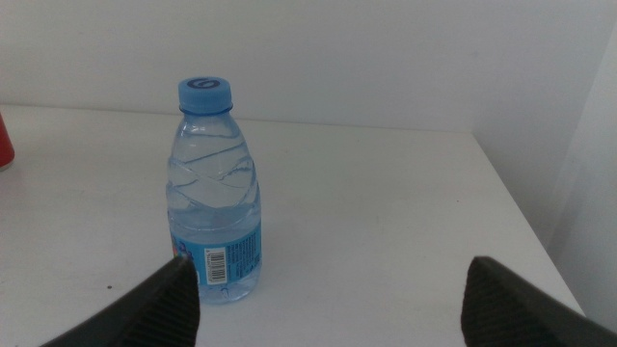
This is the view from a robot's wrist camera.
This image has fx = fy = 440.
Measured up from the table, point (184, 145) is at 5 inches.
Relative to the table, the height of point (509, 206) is 0 inches.
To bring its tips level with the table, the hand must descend 7 inches.
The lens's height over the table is 10 inches.
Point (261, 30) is 5 inches above the table.
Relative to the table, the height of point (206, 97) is 7 inches.
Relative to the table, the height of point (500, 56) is 5 inches.
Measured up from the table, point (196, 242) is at 3 inches.
